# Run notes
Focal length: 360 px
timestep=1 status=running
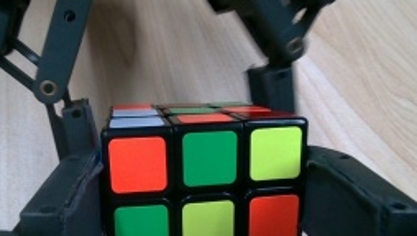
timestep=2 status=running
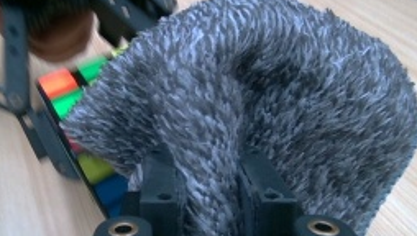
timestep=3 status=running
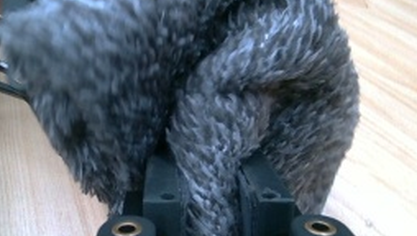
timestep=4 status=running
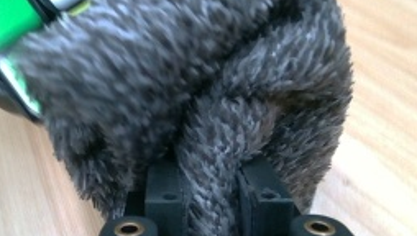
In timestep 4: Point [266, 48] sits 0.088 meters from the camera.
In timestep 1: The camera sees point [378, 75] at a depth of 0.232 meters.
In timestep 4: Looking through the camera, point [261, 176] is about 0.083 meters away.
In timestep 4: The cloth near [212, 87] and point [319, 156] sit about 0.044 meters from each other.
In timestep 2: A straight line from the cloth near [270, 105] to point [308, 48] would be 0.019 meters long.
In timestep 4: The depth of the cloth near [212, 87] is 0.088 meters.
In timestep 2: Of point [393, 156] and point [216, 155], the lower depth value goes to point [216, 155].
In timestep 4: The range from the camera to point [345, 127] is 0.228 meters.
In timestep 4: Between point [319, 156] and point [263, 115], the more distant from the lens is point [319, 156].
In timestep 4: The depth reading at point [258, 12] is 0.085 meters.
